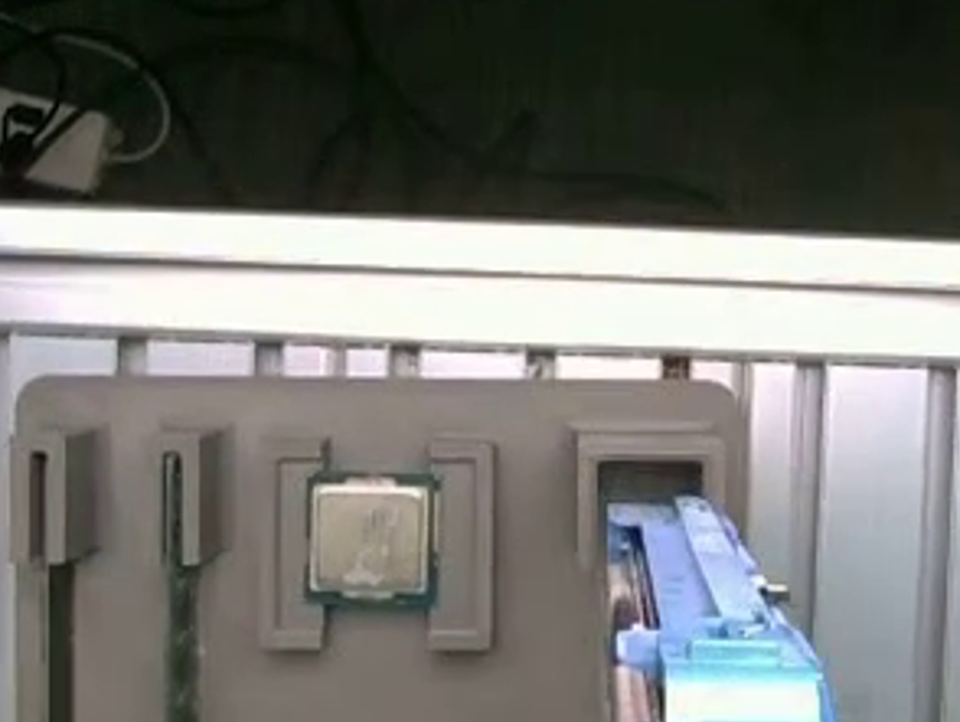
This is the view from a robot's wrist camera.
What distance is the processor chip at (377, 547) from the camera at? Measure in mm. About 360 millimetres.
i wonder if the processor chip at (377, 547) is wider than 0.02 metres yes
